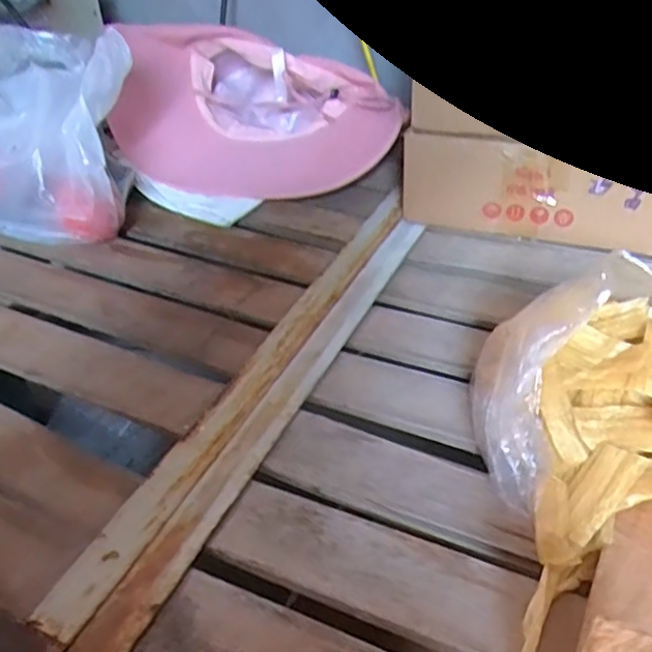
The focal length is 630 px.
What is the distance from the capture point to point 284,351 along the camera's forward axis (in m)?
0.56

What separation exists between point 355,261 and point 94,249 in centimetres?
28.9

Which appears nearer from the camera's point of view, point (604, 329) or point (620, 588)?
point (620, 588)

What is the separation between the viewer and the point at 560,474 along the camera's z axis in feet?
1.26

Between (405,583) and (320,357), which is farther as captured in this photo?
(320,357)

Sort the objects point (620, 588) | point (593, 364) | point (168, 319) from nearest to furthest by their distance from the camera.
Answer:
point (620, 588)
point (593, 364)
point (168, 319)

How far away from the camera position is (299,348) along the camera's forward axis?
0.56 metres

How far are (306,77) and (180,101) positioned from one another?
0.18 m

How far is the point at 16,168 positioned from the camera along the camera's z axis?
68.1 cm

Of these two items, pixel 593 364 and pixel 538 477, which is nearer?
pixel 538 477

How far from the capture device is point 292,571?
387 millimetres

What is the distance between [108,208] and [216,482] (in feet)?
1.20

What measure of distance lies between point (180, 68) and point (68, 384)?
0.54 metres

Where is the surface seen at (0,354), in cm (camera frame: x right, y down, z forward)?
(-28.8, 2.5, 55.7)

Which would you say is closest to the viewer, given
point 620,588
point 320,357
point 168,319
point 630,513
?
point 620,588

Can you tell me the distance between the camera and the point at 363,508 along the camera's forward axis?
1.370 feet

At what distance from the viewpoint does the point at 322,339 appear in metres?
0.57

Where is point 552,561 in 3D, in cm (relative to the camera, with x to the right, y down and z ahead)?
(13.1, 13.6, 36.4)

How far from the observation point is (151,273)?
65.5 centimetres

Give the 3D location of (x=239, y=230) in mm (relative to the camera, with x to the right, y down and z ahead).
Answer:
(-102, -113, 743)

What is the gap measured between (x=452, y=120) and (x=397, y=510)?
0.42 m

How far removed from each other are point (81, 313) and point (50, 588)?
292mm

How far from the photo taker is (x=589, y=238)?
2.137ft
